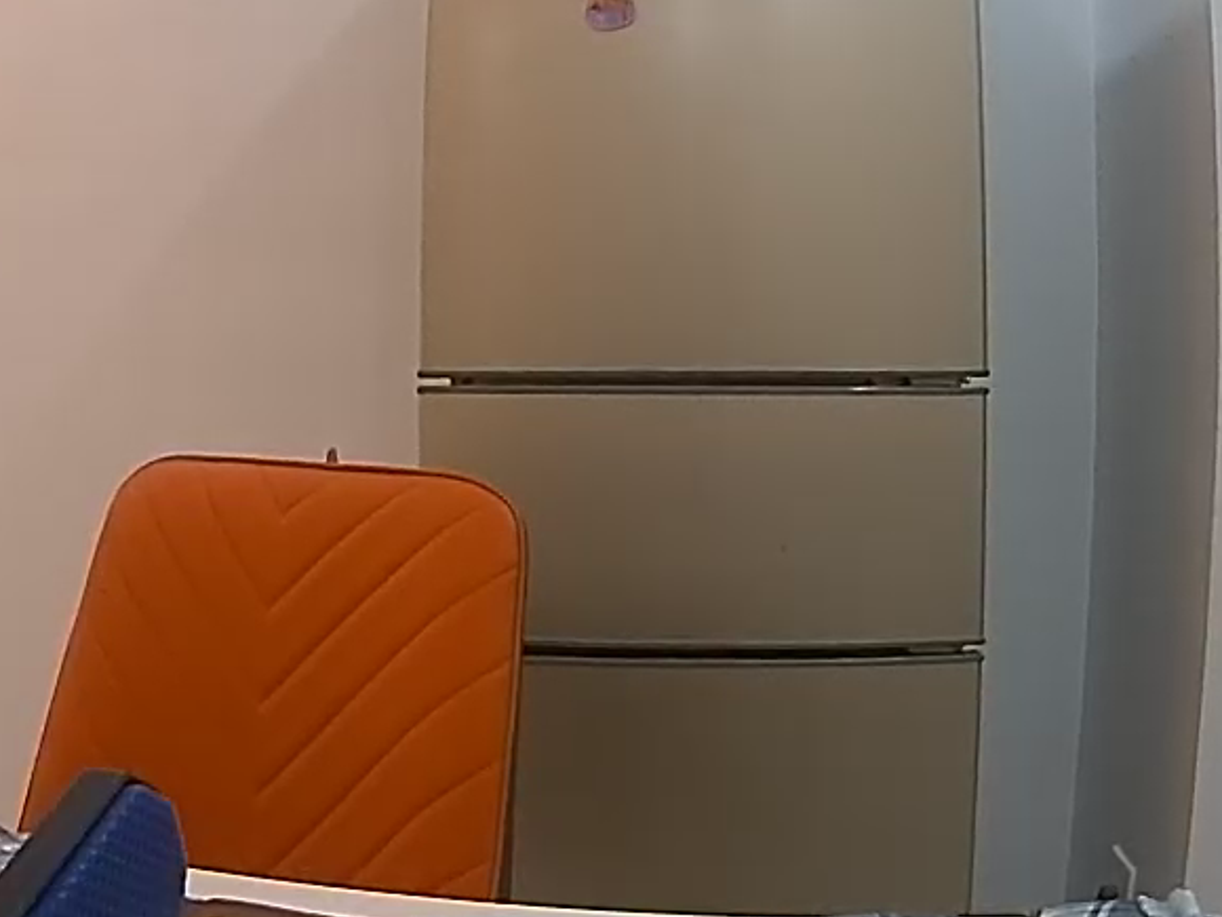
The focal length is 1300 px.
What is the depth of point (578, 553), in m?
1.18
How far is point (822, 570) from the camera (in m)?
1.17
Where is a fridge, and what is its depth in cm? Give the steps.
Location: (708, 49)
Edges: (424, 251), (984, 251)
Size in pixels = 984 − 424 = 560 px
Real size ≈ 51.8 cm
Depth = focal length × real size ÷ size in pixels = 1300 × 51.8 ÷ 560 = 120.2 cm
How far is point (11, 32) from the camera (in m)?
1.71
